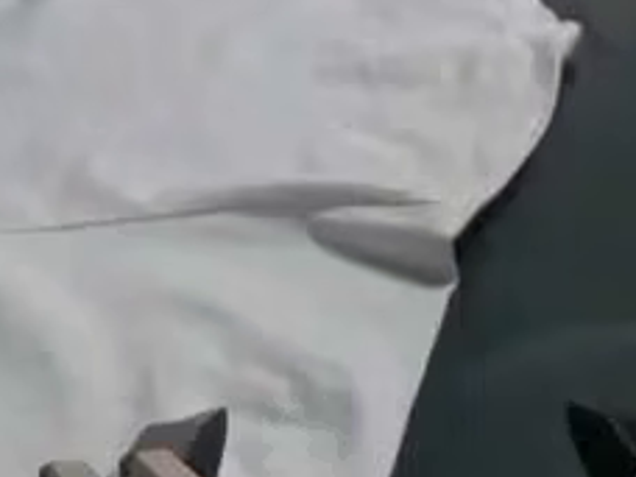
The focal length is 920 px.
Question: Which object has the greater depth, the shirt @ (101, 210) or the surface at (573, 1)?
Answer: the surface at (573, 1)

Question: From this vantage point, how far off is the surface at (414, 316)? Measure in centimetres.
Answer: 29cm

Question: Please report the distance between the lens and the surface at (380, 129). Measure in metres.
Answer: 0.36m

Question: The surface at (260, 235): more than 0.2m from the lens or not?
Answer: yep

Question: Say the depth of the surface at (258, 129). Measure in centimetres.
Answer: 37cm

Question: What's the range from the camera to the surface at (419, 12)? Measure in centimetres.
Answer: 44cm

